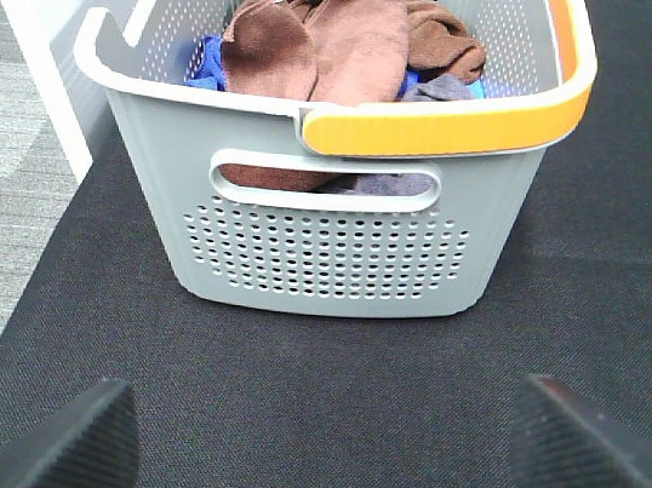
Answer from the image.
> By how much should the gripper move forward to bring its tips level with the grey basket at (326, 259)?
~24.5 cm
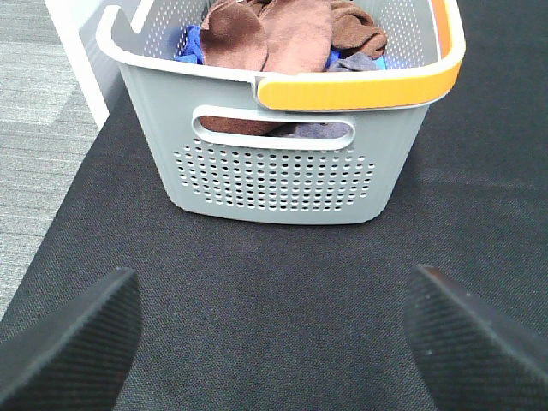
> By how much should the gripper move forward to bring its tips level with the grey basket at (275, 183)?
~24.5 cm
